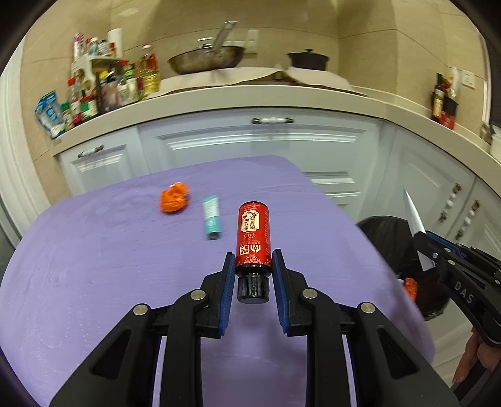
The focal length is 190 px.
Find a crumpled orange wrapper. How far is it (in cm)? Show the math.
Pixel: (174, 198)
Edges: (173, 213), (175, 182)
Apparent size = sqrt((175 - 173)^2 + (213 - 182)^2) = 31 px
Physical size: about 4.8 cm
Depth = focal length * physical size / apparent size = 190 * 4.8 / 31 = 29.4 cm
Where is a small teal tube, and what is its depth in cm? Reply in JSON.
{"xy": [212, 217], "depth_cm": 26.0}
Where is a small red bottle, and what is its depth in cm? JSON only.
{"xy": [253, 236], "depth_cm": 12.3}
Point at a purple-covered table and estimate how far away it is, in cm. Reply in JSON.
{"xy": [94, 266], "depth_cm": 19.6}
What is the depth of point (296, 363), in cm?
12.3
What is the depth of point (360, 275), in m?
0.189
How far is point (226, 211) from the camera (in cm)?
28.8
